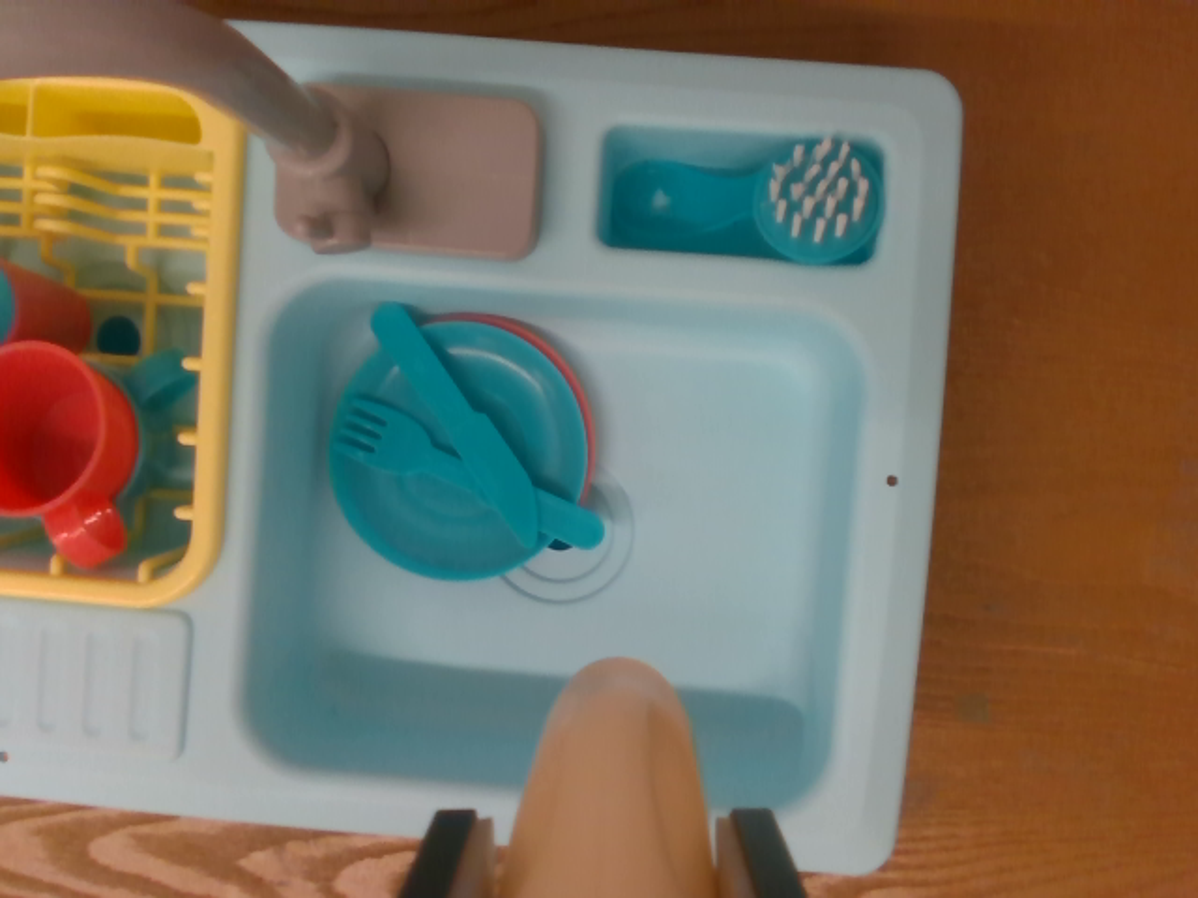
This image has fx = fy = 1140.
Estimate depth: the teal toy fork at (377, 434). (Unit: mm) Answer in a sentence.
I'd estimate 434 millimetres.

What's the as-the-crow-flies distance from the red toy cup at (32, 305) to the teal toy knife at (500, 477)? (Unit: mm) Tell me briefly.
About 171 millimetres, straight-line.

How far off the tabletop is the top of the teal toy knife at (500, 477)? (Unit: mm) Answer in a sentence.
It reaches 60 millimetres.

